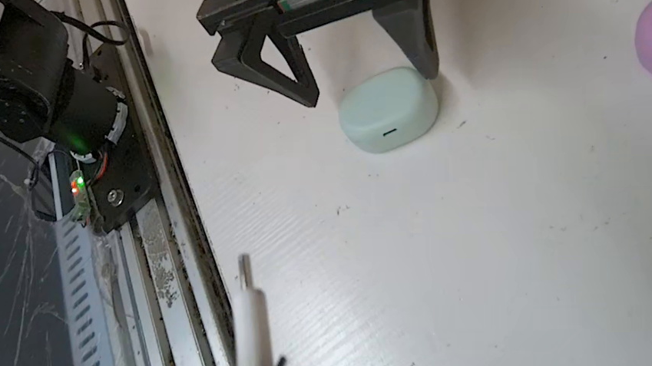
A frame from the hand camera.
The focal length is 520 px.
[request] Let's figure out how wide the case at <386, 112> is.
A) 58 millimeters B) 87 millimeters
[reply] A
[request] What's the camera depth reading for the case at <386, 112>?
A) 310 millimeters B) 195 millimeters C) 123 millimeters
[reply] A
